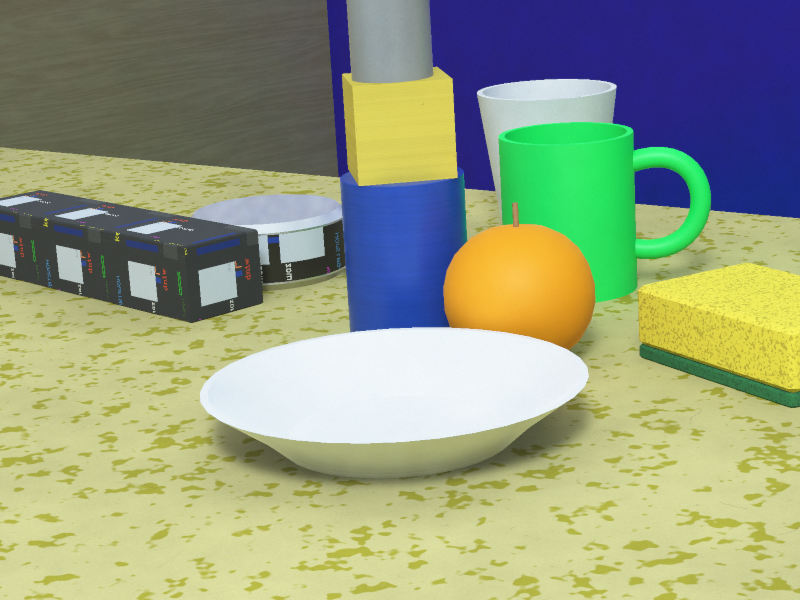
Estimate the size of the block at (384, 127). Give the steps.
Physical size ≈ 4.8 cm
Endpoints: (346, 130), (454, 122)
Apparent size = √((454 − 346)² + (130 − 122)²) = 108 px
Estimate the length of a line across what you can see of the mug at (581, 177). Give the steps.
Physical size ≈ 9.9 cm
Endpoints: (520, 127), (673, 254)
Apparent size = √((673 − 520)² + (254 − 127)²) = 199 px
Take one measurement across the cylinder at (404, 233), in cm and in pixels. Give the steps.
Physical size ≈ 6.5 cm
Endpoints: (402, 183), (408, 327)
Apparent size = √((408 − 402)² + (327 − 183)²) = 144 px
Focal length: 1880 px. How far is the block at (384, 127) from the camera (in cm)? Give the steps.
Depth = focal length × physical size / apparent size = 1880 × 4.8 / 108 = 83.6 cm
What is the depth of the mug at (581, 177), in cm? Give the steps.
Depth = focal length × physical size / apparent size = 1880 × 9.9 / 199 = 93.5 cm
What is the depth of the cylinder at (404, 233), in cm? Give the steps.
Depth = focal length × physical size / apparent size = 1880 × 6.5 / 144 = 84.9 cm
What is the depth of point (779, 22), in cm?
398.5
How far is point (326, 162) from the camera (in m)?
4.964
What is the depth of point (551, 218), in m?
0.894
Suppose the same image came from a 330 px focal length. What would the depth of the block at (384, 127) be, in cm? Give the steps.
Depth = focal length × physical size / apparent size = 330 × 4.8 / 108 = 14.7 cm
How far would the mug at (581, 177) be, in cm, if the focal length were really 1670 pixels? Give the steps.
Depth = focal length × physical size / apparent size = 1670 × 9.9 / 199 = 83.1 cm
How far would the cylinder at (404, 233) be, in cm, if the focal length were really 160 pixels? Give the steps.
Depth = focal length × physical size / apparent size = 160 × 6.5 / 144 = 7.2 cm
